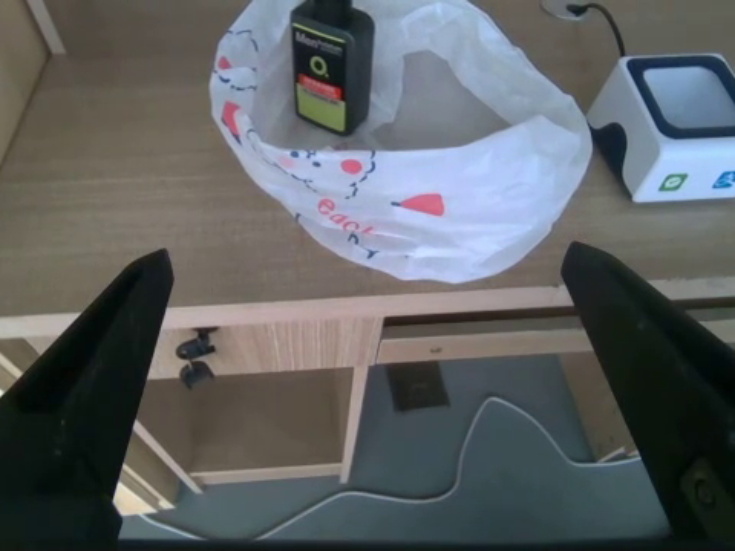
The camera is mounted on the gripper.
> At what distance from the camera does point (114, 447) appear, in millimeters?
about 91 millimeters
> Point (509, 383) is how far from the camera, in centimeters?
about 112.3 centimeters
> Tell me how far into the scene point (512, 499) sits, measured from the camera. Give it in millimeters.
about 990 millimeters
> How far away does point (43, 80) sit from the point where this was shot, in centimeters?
about 48.2 centimeters
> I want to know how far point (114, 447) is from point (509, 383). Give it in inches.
about 43.7 inches
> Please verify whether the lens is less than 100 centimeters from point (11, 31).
yes
